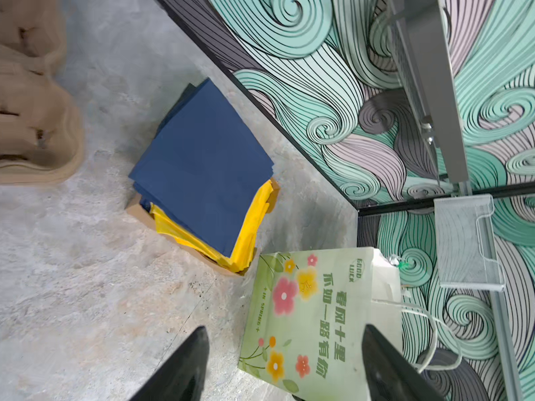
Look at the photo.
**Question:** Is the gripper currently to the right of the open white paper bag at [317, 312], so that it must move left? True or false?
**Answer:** false

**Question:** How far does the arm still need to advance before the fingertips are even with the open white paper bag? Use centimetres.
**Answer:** 19.4 cm

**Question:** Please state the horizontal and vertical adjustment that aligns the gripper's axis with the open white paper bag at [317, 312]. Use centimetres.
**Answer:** right: 5.3 cm, down: 22.3 cm

